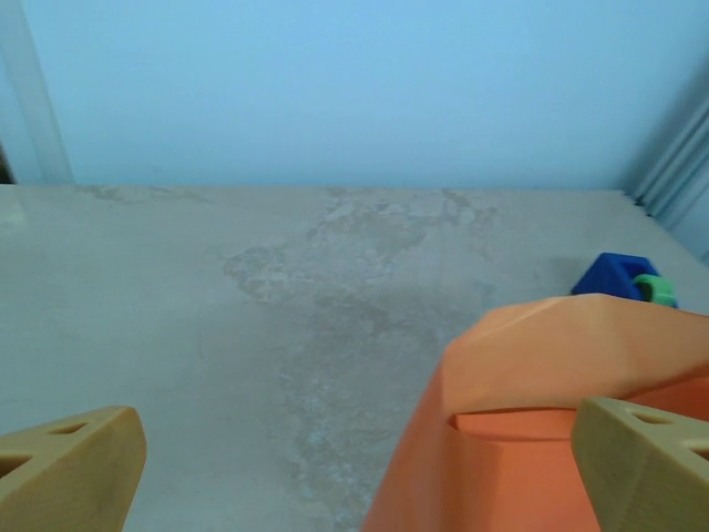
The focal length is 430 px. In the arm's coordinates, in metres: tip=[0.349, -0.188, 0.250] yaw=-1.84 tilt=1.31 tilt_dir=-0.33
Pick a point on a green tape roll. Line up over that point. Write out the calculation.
Green tape roll: pixel (656, 288)
Going straight down, the gripper lands: below the picture
Gap right in the picture ~ 0.335 m
Gap up in the picture ~ 0.254 m
Picture right, in the arm's axes = (cos(yaw), sin(yaw)) = (cos(-1.84), sin(-1.84)) = (-0.266, -0.964)
Picture up, in the arm's axes = (-sin(yaw), cos(yaw)) = (0.964, -0.266)
Move = gap right * picture right + gap up * picture up = 0.335 * (-0.266, -0.964) + 0.254 * (0.964, -0.266) = (0.156, -0.391) m
Target = tip + move = (0.349, -0.188) + (0.156, -0.391) = (0.505, -0.579) m
Length of the move = sqrt(0.156**2 + (-0.391)**2) = 0.421 m
Lined up already (within 0.02 m)? 0.421 >= 0.02, so no
